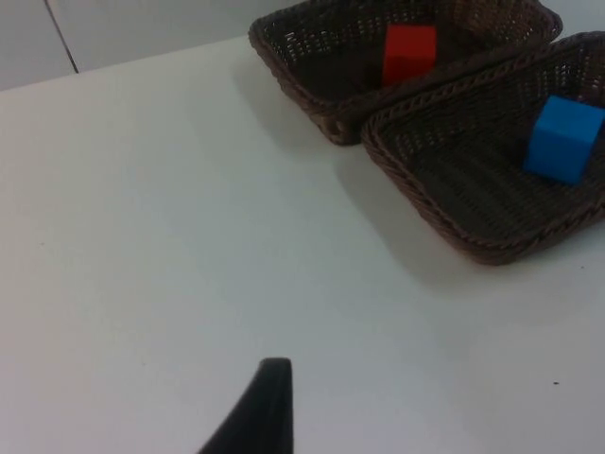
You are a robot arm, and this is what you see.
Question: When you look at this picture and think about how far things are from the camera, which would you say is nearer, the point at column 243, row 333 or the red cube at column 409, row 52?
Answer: the point at column 243, row 333

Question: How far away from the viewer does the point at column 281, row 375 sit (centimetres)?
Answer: 12.8cm

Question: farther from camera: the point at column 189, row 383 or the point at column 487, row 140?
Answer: the point at column 487, row 140

